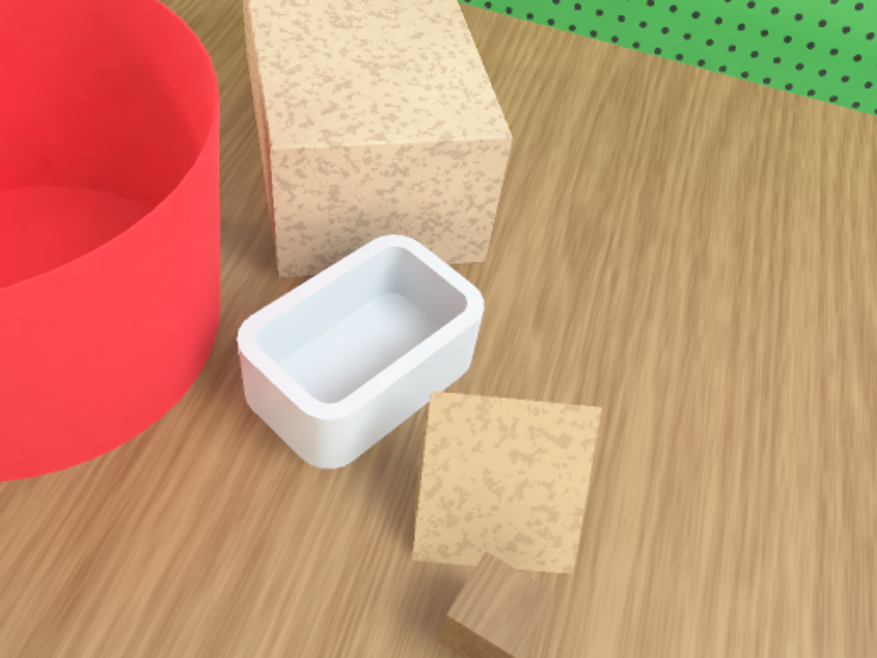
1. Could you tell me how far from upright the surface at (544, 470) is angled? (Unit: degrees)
39
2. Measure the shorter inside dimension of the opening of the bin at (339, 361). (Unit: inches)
1.7
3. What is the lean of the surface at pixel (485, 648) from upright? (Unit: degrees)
1
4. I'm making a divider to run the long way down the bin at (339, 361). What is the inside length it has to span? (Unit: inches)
3.0
